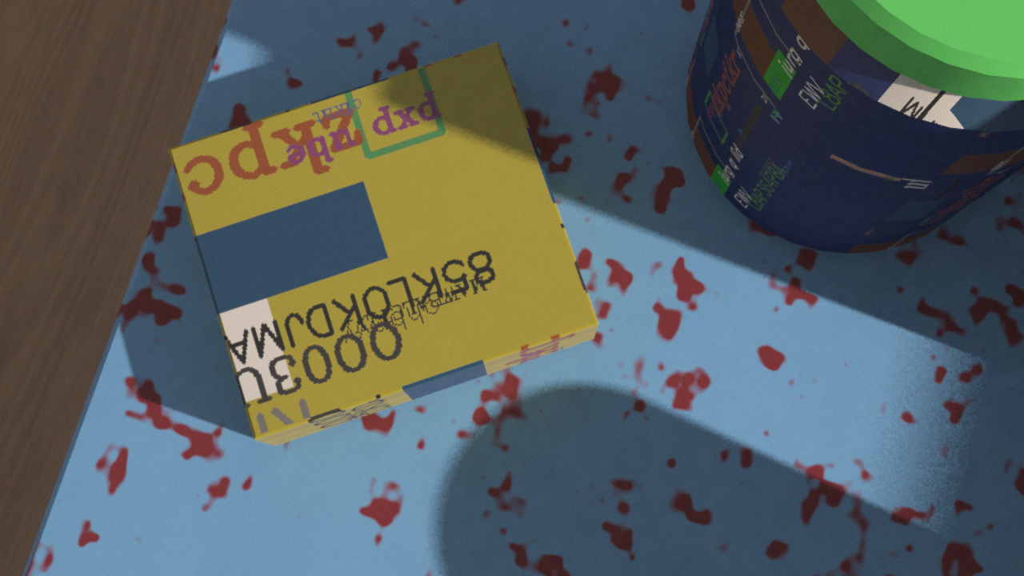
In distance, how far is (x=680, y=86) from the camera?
0.345 metres

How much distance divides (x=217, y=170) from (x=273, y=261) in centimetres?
2.8

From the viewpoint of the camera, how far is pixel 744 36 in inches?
10.16

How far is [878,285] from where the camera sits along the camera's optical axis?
334 mm

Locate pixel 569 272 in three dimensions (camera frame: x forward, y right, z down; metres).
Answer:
(0.309, 0.014, -0.004)

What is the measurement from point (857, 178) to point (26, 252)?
84.3cm

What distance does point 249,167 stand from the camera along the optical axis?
0.315m

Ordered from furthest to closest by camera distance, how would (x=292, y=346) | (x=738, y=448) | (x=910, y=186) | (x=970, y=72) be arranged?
(x=738, y=448), (x=292, y=346), (x=910, y=186), (x=970, y=72)

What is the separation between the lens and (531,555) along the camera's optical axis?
323 millimetres

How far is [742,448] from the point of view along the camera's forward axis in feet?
1.072

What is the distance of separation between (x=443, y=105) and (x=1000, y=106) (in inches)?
5.56

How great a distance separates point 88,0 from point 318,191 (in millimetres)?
790

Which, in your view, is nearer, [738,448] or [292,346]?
[292,346]

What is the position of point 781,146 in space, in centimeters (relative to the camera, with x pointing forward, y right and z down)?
(27.5, 5.9, -3.1)

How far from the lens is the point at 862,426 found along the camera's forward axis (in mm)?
327

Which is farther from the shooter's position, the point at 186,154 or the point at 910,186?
the point at 186,154

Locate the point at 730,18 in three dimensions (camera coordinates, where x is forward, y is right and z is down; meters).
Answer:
(0.266, 0.046, -0.058)

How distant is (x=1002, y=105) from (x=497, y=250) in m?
0.128

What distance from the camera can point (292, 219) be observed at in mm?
312

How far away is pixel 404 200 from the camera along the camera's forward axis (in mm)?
313

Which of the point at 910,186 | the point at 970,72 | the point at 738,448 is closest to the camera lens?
the point at 970,72

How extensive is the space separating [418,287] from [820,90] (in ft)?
0.374
